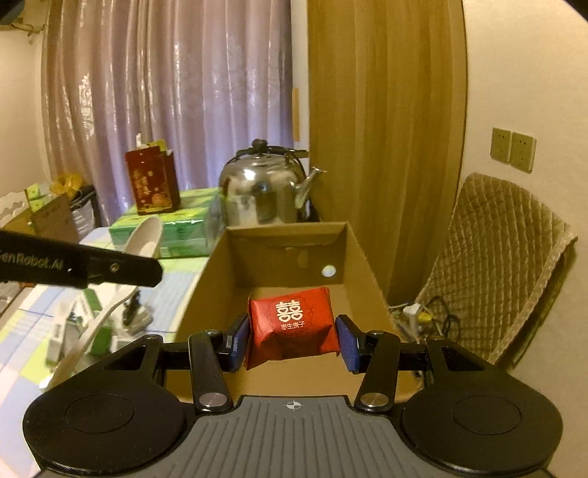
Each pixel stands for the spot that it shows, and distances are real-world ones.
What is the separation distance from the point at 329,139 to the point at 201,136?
1.042 metres

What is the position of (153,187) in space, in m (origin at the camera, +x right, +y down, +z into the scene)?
(-0.332, -0.162, 0.586)

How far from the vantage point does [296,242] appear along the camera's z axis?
471mm

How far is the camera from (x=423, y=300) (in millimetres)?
875

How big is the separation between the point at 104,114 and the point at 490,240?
6.494 feet

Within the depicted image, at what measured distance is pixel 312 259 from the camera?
0.489 m

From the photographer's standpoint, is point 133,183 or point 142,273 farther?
point 133,183

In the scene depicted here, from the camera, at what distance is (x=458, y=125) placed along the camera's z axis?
67.8 centimetres

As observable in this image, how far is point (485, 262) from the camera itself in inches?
22.96

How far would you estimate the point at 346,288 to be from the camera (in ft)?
1.624

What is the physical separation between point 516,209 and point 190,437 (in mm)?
701

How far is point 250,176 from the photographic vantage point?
24.55 inches

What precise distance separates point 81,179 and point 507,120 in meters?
2.116

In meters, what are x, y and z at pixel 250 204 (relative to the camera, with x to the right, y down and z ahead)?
(-0.101, -0.119, 0.642)

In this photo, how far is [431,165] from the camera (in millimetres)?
746

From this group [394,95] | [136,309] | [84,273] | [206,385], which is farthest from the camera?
[394,95]

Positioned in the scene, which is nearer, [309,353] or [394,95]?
[309,353]

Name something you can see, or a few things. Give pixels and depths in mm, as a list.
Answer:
- red paper-wrapped packet [292, 324]: 130 mm
- open brown cardboard box [287, 254]: 483 mm
